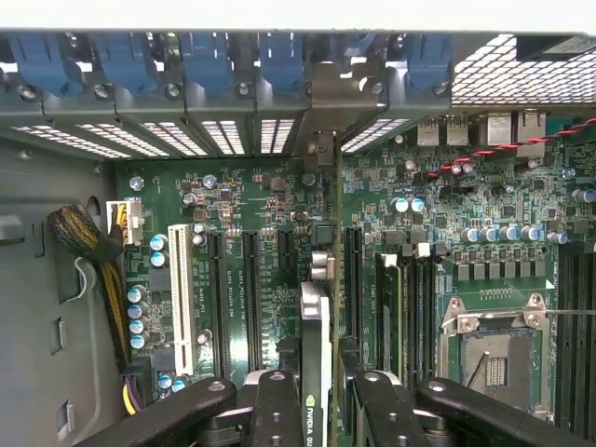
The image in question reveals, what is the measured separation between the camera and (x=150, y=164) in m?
0.215

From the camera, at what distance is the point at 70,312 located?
17.0 cm

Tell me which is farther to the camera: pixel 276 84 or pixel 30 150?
pixel 30 150

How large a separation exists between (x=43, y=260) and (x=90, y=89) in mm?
85

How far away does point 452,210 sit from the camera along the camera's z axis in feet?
0.764

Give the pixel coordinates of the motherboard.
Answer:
(252, 215)

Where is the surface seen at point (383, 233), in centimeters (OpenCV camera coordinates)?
(5.4, 0.3, 22.9)

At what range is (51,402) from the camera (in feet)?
0.503

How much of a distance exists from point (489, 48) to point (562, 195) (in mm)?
166

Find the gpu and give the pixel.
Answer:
(315,321)

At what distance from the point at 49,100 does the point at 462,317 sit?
0.785 ft

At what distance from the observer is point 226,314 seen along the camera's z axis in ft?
0.731

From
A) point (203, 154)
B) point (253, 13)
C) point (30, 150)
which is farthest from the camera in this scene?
point (203, 154)

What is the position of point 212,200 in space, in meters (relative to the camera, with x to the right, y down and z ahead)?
(-0.050, -0.016, 0.219)

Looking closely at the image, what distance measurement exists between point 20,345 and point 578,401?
32.5 centimetres

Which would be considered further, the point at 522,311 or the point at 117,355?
the point at 522,311

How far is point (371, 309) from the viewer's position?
231mm

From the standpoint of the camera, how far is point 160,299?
219 mm

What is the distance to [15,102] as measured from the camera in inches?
4.10
